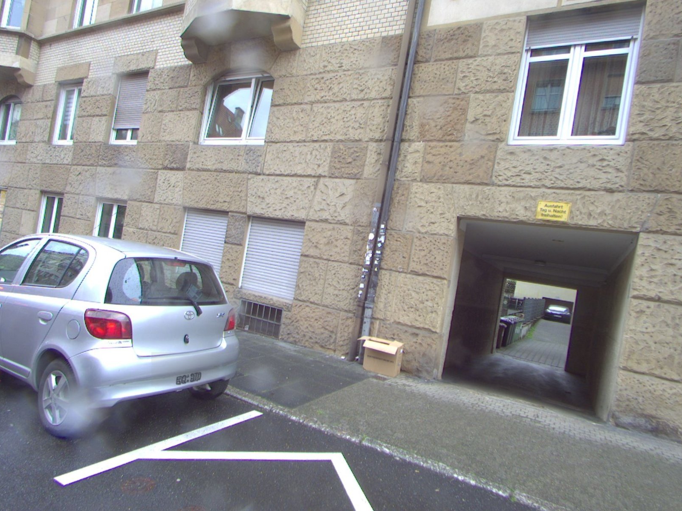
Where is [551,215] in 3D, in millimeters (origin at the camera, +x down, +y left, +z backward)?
(-501, -2773, -5646)

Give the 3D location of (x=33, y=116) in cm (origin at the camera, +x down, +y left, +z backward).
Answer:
(-415, 953, -1288)

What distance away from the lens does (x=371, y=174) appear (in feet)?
23.0

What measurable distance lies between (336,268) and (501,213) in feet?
8.89

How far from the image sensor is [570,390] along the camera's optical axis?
385 inches

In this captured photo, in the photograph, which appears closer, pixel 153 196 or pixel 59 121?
pixel 153 196

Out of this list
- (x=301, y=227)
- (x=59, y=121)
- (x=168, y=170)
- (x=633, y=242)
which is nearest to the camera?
(x=633, y=242)

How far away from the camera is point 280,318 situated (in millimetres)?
7879

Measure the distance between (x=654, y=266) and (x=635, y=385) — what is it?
1377 millimetres

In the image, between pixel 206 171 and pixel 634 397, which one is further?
pixel 206 171

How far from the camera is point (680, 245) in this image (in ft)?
16.4

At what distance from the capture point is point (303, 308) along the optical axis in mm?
7380

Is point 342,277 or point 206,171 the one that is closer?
point 342,277

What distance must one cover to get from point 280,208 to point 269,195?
15.4 inches

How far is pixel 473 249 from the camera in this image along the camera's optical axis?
10157mm

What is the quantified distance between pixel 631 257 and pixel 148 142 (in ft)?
32.5

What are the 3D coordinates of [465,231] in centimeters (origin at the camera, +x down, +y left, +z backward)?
(-36, -198, -678)

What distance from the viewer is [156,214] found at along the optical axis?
954 cm

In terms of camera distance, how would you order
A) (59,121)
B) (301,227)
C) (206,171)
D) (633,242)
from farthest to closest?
(59,121)
(206,171)
(301,227)
(633,242)

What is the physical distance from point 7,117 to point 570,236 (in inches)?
710

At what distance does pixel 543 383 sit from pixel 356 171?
267 inches

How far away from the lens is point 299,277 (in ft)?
24.5

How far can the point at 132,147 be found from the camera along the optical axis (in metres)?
10.2
